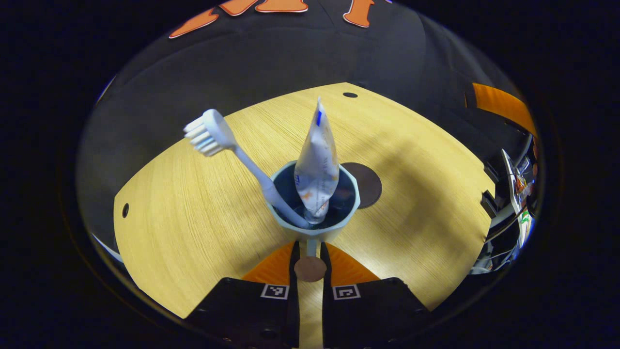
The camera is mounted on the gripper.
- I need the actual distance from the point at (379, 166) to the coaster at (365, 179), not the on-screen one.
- Roughly 5.1 cm in a straight line.
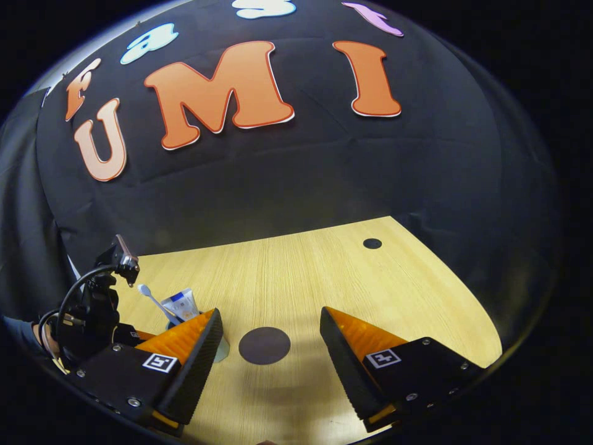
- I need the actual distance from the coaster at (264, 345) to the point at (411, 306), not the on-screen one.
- Roughly 28.3 cm in a straight line.
